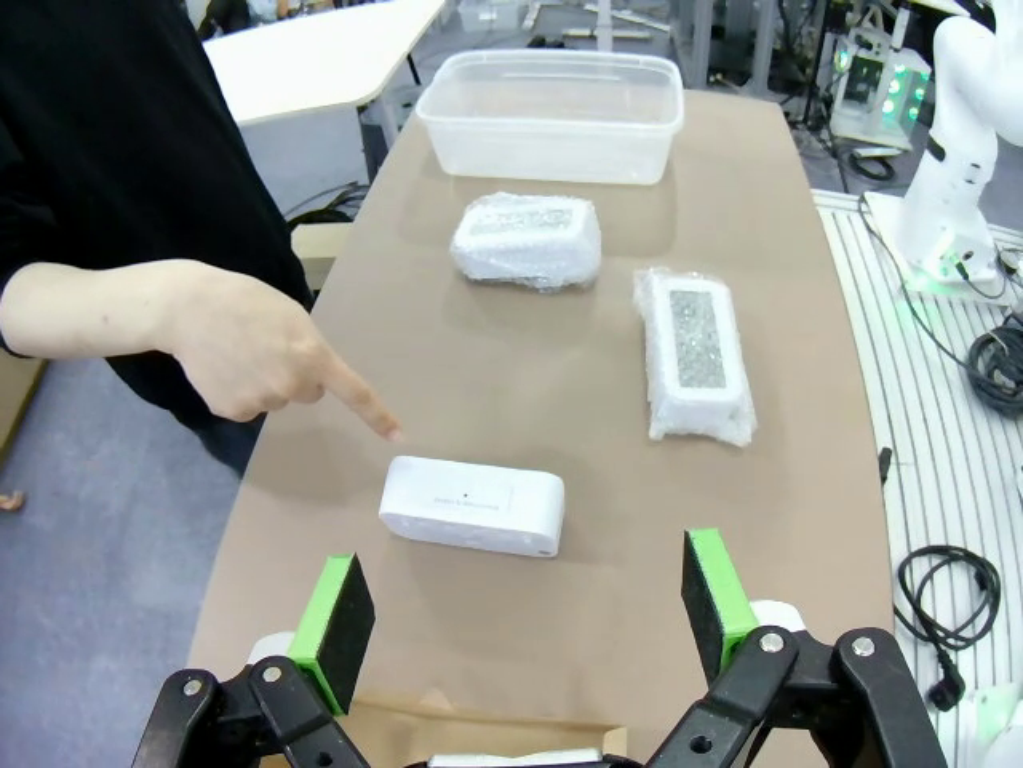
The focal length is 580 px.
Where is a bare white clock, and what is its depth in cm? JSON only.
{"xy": [472, 506], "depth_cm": 40.8}
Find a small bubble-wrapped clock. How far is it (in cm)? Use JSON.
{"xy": [526, 240], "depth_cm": 56.3}
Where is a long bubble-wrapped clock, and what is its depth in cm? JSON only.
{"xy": [691, 351], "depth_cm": 48.9}
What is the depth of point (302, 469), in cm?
51.6
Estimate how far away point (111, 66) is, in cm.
36.9
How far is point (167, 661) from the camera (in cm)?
125.6
